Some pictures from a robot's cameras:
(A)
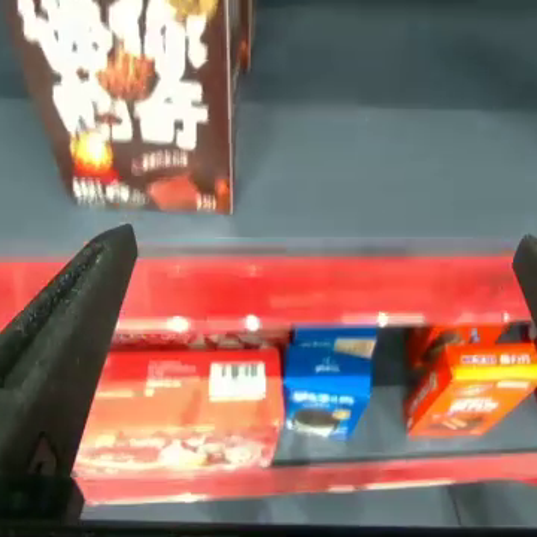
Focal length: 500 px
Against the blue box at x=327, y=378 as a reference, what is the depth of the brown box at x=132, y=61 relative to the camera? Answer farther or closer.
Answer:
closer
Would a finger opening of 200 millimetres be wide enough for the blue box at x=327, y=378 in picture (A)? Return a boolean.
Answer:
true
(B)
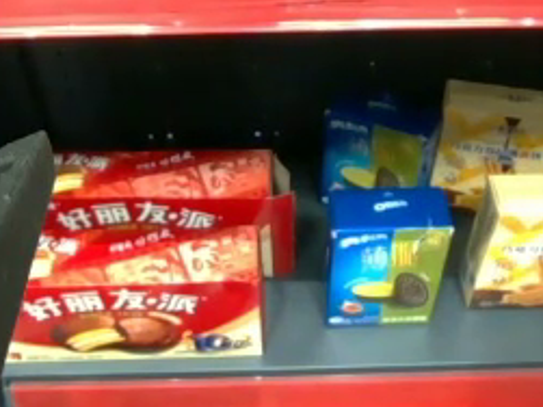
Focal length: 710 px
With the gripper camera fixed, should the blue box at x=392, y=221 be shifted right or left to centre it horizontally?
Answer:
left
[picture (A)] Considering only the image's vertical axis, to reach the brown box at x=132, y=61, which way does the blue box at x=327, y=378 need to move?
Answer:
up
